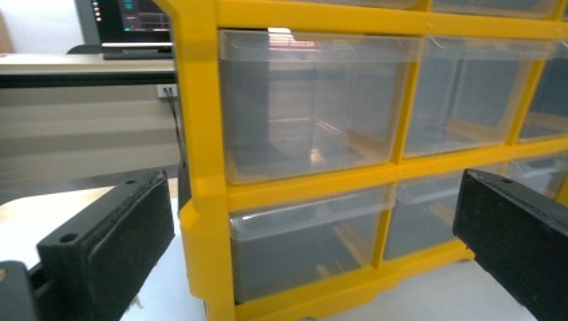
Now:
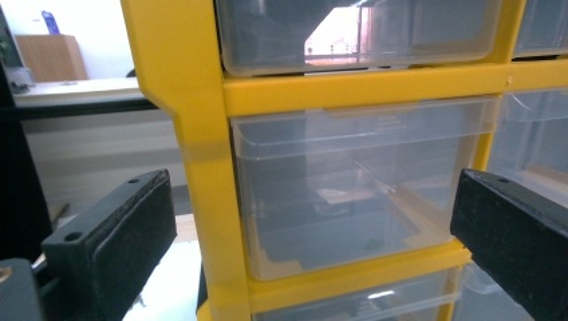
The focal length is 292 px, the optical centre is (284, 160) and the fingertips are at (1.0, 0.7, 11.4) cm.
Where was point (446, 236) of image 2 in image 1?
[384, 159]
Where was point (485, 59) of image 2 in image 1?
[412, 8]
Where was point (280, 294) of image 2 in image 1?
[252, 195]
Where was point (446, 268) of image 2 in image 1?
[384, 183]
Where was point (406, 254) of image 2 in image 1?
[351, 170]
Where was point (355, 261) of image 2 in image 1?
[313, 173]
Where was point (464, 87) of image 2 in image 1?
[396, 25]
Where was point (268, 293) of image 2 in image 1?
[242, 193]
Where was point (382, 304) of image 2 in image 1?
[334, 209]
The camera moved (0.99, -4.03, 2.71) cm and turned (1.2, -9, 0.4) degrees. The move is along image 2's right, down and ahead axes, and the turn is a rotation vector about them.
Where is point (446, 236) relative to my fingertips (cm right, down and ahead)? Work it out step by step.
In image 1: (384, 159)
Lens distortion: small
With the camera's turn undone = (384, 159) rotated by (-1.2, 9, -0.4) degrees = (439, 164)
Shift in y = 164 - 236 = -72 px
Pixels from centre = 164 - 160 = 4 px
Depth = (focal length * move down - pixels from centre * move ahead) / shift = (292 * (-4.03) - 4 * 2.71) / (-72) = (-1176.76 - 10.84) / (-72) = -1187.6 / (-72) = 16.5 cm
Right of the camera = (x - centre x) * depth / focal length = (446 - 284) * 16.5 / 292 = 9.2 cm
Down from the camera = (y - centre y) * depth / focal length = (236 - 160) * 16.5 / 292 = 4.3 cm
From the fingertips = (right, down, depth) - fingertips = (9.2, 4.3, 16.5) - (1.0, 0.7, 11.4) = (8.2, 3.6, 5.1) cm
Between the fingers? no
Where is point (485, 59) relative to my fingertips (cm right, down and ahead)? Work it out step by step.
In image 1: (412, 8)
Lens distortion: small
With the camera's turn undone = (412, 8) rotated by (-1.2, 9, -0.4) degrees = (468, 2)
Shift in y = 2 - 59 = -57 px
Pixels from centre = 2 - 160 = -158 px
Depth = (focal length * move down - pixels from centre * move ahead) / shift = (292 * (-4.03) - (-158) * 2.71) / (-57) = (-1176.76 - (-428.18)) / (-57) = -748.58 / (-57) = 13.1 cm
Right of the camera = (x - centre x) * depth / focal length = (485 - 284) * 13.1 / 292 = 9.0 cm
Down from the camera = (y - centre y) * depth / focal length = (59 - 160) * 13.1 / 292 = -4.5 cm
From the fingertips = (right, down, depth) - fingertips = (9.0, -4.5, 13.1) - (1.0, 0.7, 11.4) = (8.0, -5.2, 1.7) cm
Between the fingers? no
